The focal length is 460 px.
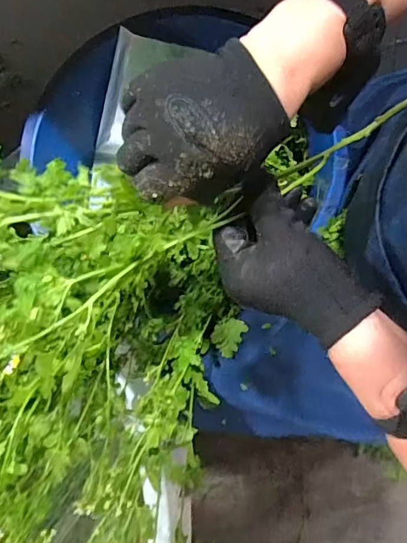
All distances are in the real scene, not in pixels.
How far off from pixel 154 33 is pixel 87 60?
11.5 centimetres

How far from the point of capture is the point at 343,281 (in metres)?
0.31

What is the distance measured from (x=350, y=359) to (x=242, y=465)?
2.776ft

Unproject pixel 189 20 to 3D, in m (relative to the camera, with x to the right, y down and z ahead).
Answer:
(-0.022, -0.400, 0.678)

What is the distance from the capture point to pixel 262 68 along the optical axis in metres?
0.27

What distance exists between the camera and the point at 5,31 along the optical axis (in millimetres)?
1348

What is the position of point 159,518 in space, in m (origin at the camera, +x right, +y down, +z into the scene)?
(-0.040, 0.236, 0.523)

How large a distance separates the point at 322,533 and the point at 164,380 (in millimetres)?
736

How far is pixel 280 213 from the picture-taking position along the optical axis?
328 millimetres

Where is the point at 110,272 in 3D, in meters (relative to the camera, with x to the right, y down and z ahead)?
(-0.062, -0.004, 0.329)

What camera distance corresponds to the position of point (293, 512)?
3.510ft

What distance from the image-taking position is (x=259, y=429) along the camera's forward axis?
1.964 ft

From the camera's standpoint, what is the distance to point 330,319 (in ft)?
1.02

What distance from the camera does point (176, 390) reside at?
1.688ft

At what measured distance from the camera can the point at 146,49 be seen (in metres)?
0.71
